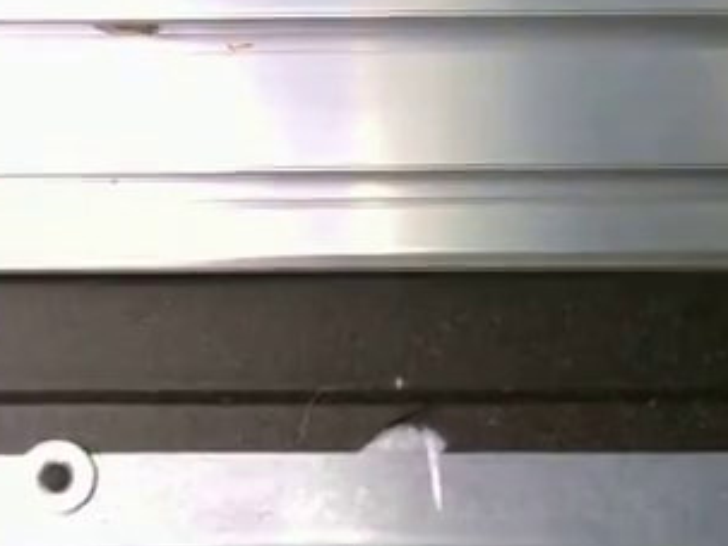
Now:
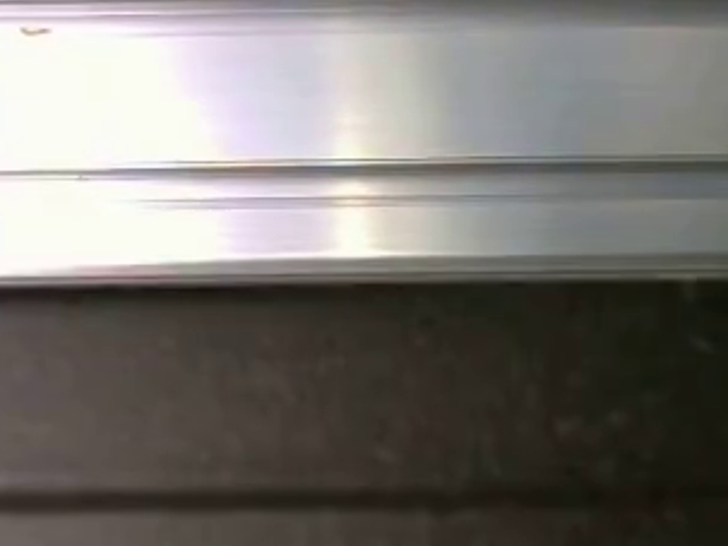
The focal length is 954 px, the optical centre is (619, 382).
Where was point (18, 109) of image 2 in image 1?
[231, 116]
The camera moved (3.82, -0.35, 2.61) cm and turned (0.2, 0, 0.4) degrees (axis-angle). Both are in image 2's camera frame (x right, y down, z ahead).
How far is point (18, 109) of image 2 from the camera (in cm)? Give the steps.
Match in image 1: (231, 116)
Lens distortion: too large to triangulate
Depth by eye ≈ 21.5 cm
